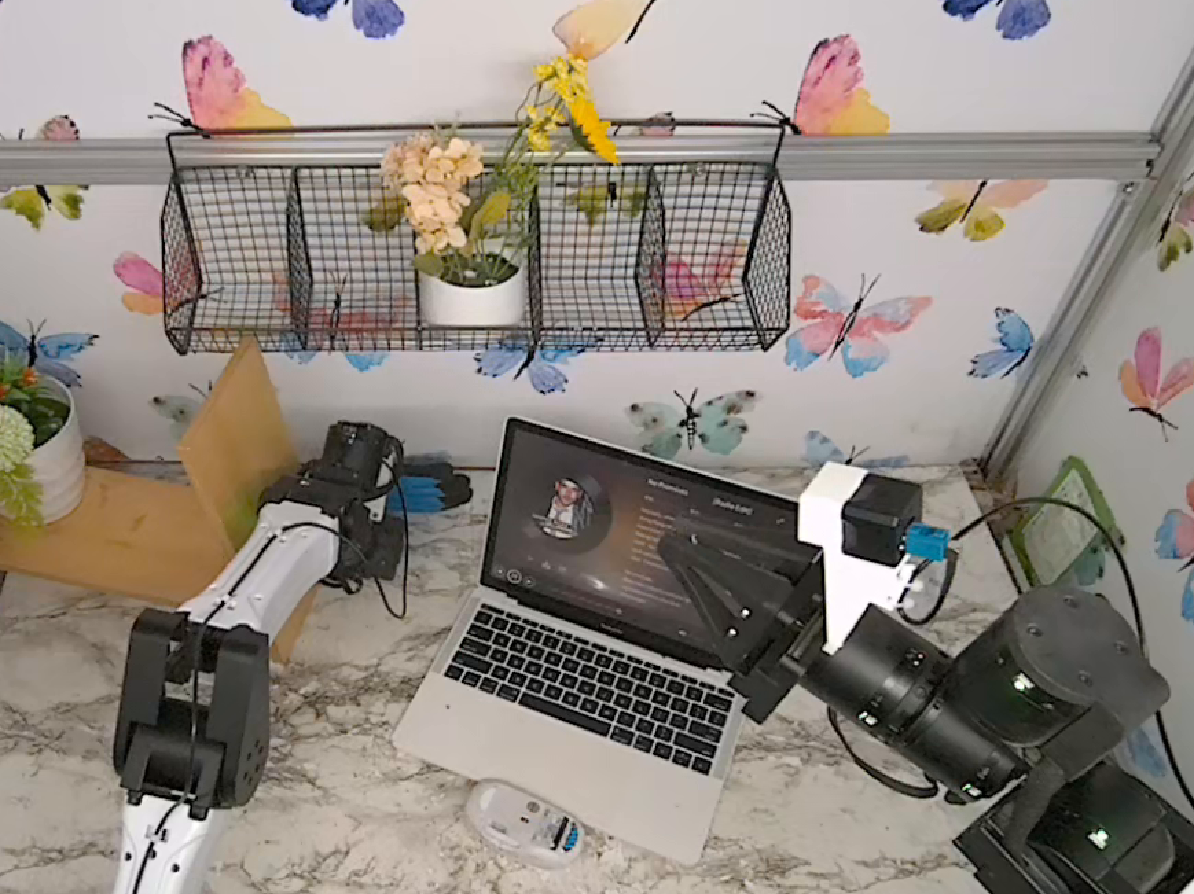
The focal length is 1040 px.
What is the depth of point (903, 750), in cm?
52.7
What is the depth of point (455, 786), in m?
0.97
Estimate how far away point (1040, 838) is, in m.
0.47
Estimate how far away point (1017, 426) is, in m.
1.20
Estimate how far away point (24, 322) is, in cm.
111.5
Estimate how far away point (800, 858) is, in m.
0.93
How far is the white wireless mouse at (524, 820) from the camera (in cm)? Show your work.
Endpoints: (468, 797), (581, 843)
Real span ~ 10.8 cm
Span in the image = sqrt((581 - 468)**2 + (843 - 797)**2) = 122 px
Distance from the camera = focal length * real span / span in the image = 1040 * 10.8 / 122 = 92.1 cm
